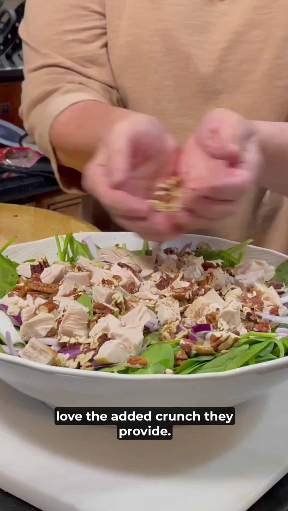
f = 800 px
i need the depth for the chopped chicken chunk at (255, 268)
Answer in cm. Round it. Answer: 63 cm.
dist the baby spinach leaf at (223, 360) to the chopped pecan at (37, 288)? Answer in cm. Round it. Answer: 15 cm.
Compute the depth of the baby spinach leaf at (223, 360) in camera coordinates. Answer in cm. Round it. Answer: 52 cm.
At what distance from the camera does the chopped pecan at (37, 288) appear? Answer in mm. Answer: 580 mm.
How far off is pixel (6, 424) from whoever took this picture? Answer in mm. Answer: 537 mm.
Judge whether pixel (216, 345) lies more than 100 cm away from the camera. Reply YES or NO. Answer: NO.
